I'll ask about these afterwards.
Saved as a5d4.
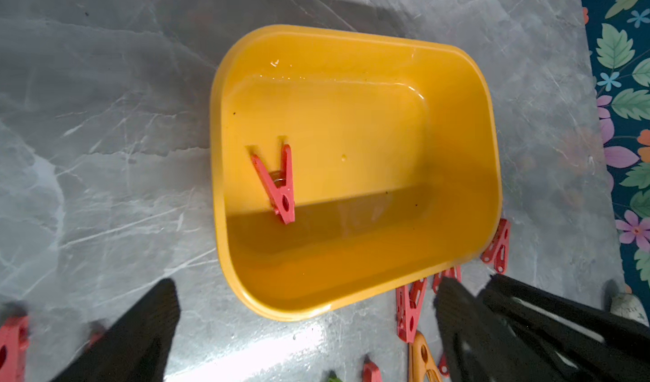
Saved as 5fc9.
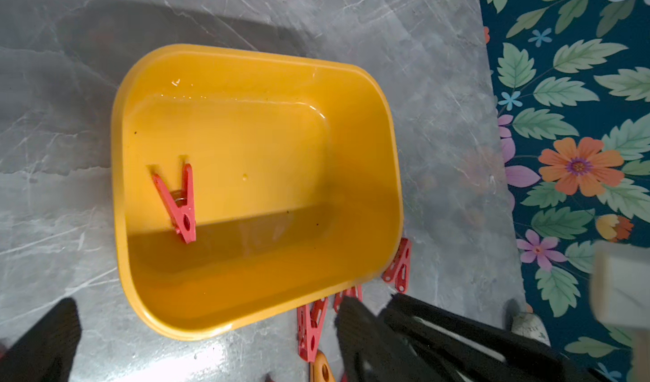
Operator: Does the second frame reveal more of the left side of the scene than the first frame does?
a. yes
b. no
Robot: b
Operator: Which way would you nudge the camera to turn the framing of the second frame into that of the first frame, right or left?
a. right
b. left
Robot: b
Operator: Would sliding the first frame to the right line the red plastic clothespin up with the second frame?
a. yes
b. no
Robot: b
